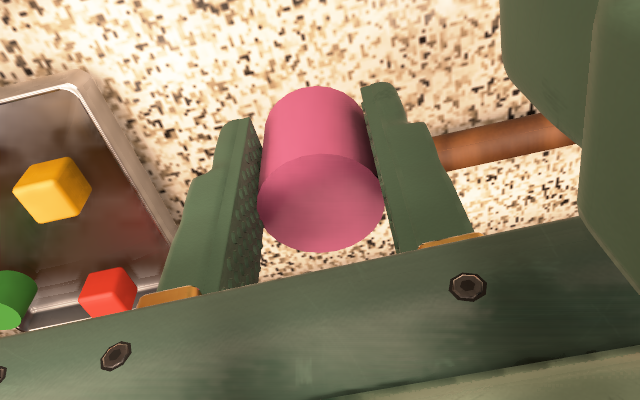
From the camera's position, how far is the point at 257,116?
37.1 centimetres

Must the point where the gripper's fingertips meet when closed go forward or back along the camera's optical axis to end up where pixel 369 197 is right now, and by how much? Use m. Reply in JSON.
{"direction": "back", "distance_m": 0.025}

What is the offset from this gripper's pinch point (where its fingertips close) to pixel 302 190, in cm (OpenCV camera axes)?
(-0.2, 2.1, -2.7)

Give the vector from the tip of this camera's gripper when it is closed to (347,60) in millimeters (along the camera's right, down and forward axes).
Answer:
(24, -82, 196)

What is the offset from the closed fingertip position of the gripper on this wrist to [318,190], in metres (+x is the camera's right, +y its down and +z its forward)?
(0.002, 0.021, -0.027)

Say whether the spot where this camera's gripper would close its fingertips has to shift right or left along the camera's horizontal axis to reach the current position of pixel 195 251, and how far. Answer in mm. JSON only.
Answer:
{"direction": "left", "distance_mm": 25}

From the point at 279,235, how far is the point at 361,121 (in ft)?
0.145

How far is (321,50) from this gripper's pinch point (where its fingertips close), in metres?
0.209

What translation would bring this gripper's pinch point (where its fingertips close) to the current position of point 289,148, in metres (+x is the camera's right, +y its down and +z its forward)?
(-0.006, 0.010, -0.028)

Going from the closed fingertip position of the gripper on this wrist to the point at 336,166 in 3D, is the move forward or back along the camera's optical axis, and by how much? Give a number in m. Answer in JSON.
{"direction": "back", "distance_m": 0.032}

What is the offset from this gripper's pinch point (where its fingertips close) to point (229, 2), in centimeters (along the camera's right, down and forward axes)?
(-6.0, -11.3, 16.4)

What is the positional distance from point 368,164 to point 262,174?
0.029 metres

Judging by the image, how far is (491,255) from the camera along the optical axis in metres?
0.062

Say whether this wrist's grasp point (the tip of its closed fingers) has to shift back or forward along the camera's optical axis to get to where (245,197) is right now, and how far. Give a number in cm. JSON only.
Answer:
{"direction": "back", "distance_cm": 2.9}

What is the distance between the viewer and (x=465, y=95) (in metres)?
0.372

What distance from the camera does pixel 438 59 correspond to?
35.1cm

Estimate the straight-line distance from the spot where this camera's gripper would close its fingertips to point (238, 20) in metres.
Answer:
0.208

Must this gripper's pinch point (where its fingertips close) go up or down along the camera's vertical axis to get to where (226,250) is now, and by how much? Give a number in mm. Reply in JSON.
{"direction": "down", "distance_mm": 35}

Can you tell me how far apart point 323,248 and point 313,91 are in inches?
1.96

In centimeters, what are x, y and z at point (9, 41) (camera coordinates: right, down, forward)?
(-21.9, -11.2, 32.1)
